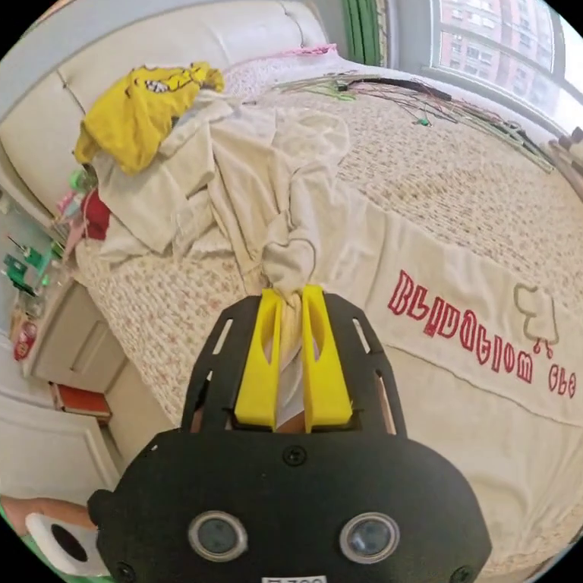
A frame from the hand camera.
* **point <211, 282> distance to camera:** 0.295 m.
* **point <224, 171> depth (from camera):** 0.297 m.
* **point <228, 256> distance to camera:** 0.302 m.
* **range to point <121, 188>:** 0.324 m.
* **distance from camera to point <140, 237>:** 0.336 m.
